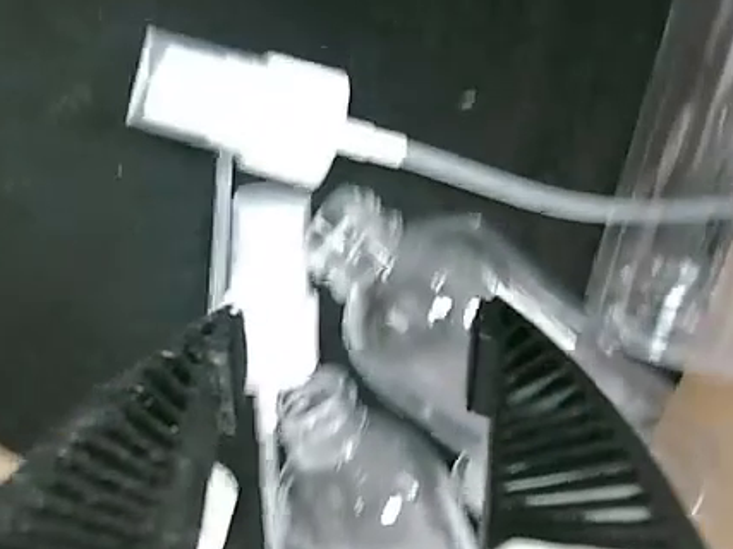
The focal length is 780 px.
- How far away from the viewer does pixel 196,213 sit, in m? A rough figure will do.
- 0.18 metres
- what is distance between pixel 124,347 and pixel 687,304
(Unit: m) A rough figure will do.
- 0.14 metres
- What's the depth of pixel 687,304 in this frame, in m? A rough figure will do.
- 0.20 metres
- Quick one: pixel 579,434 nearer the lens than pixel 520,335?
- yes
- Would pixel 30,103 be more than 0.08 metres from the camera in this shot?
- yes
- Any idea how far pixel 196,213 is from pixel 520,335, in m? A rough figure will do.
- 0.09 metres
